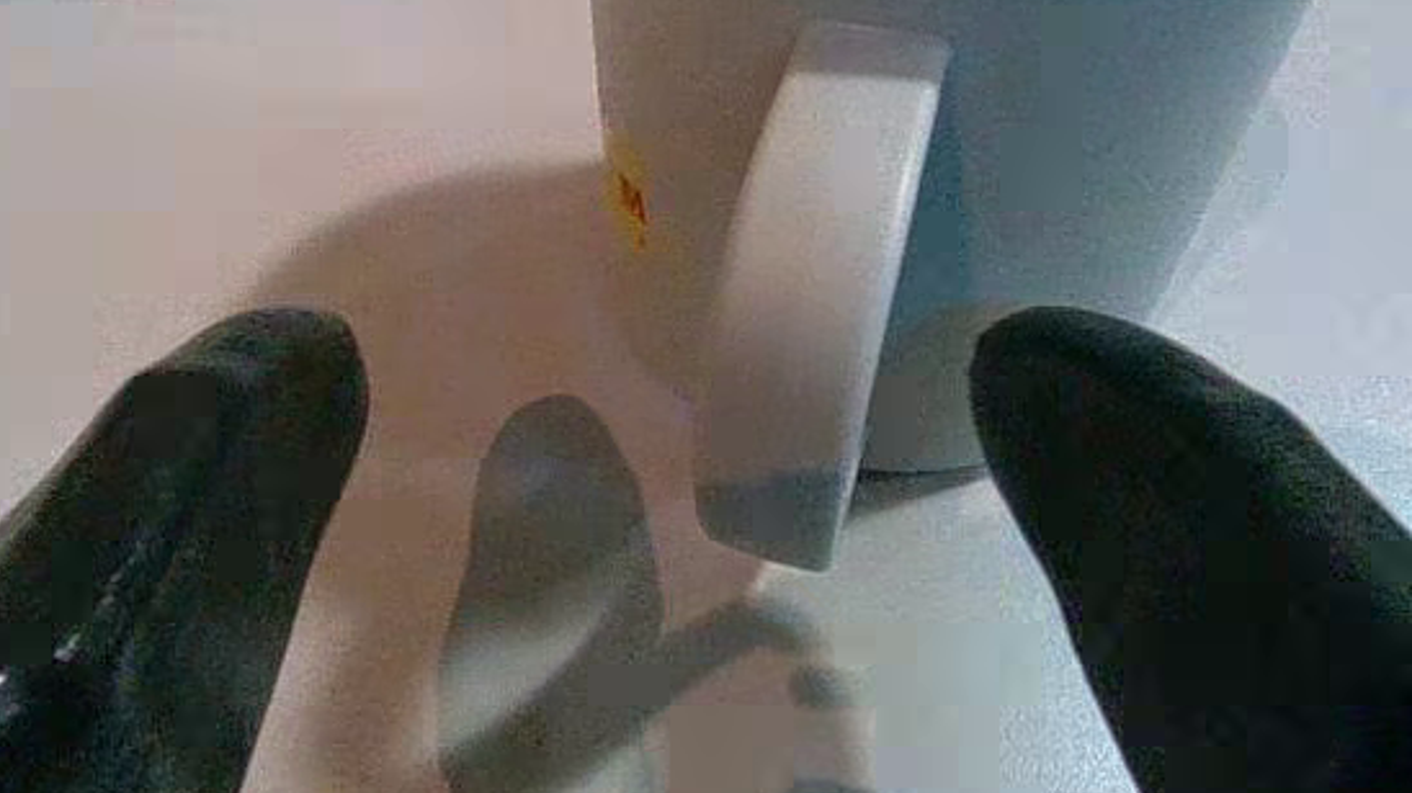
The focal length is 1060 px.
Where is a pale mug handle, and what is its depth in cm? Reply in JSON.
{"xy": [825, 207], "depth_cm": 8.4}
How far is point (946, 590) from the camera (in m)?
0.13
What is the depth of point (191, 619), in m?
0.07
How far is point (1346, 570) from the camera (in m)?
0.06
